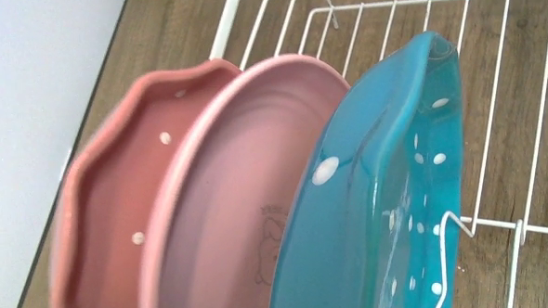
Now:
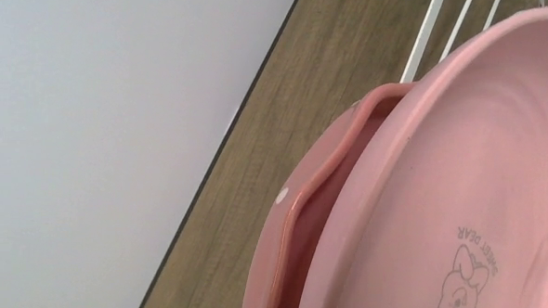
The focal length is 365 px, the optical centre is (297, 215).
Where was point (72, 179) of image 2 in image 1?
out of view
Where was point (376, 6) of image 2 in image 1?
[194, 39]
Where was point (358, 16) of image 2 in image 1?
[179, 49]
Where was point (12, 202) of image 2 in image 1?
out of view
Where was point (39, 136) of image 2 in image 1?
out of view
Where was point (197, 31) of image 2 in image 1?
out of view
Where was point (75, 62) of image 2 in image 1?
out of view
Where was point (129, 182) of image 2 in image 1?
out of view
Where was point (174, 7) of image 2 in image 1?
out of view
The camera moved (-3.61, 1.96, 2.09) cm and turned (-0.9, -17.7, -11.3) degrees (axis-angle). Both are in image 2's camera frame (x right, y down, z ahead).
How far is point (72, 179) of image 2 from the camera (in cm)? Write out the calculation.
In image 1: out of view, so can't triangulate
Depth by eye ≈ 42.0 cm
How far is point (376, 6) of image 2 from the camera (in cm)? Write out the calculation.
In image 1: (194, 39)
Lens distortion: small
Without the rotation = (194, 39) rotated by (0.9, 17.7, 11.3) degrees = (344, 31)
Disparity in x = 344 − 376 = -32 px
Pixels from centre = 344 − 297 = 47 px
Depth = (focal length × move right − pixels from centre × move ahead) / disparity = (365 × (-3.61) − 47 × 2.09) / (-32) = (-1317.65 − 98.23) / (-32) = -1415.88 / (-32) = 44.2 cm
